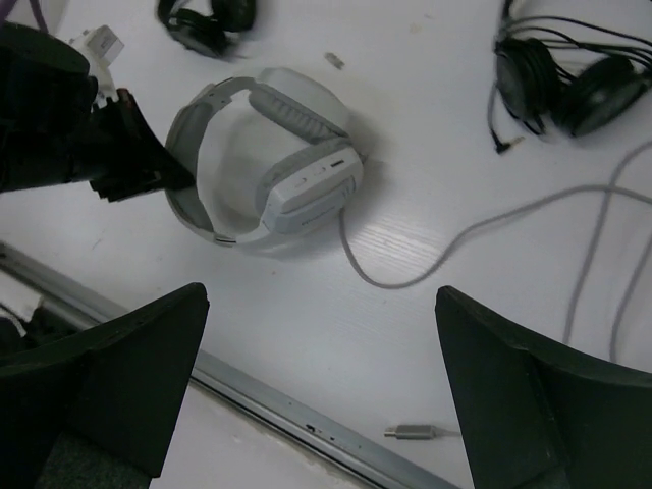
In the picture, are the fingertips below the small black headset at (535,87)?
yes
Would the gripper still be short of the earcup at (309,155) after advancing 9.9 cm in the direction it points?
yes
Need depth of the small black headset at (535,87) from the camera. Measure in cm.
roughly 33.7 cm
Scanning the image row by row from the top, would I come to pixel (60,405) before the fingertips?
no
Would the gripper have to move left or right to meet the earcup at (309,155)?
left
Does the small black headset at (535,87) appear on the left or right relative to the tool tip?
right
